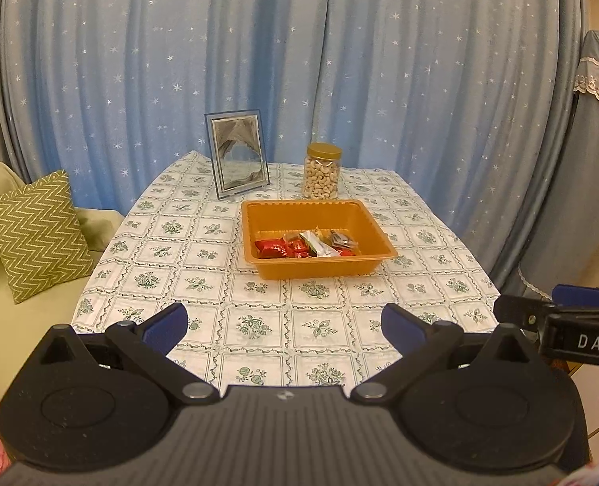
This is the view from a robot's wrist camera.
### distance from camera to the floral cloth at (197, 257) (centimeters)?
About 54.9cm

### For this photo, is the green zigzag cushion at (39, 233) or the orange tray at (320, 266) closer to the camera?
The orange tray

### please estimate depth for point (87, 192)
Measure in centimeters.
About 103.9cm

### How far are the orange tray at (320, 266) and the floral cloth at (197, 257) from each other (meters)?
About 0.236m

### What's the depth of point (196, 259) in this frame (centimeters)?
About 54.5cm

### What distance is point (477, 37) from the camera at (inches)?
About 30.0in

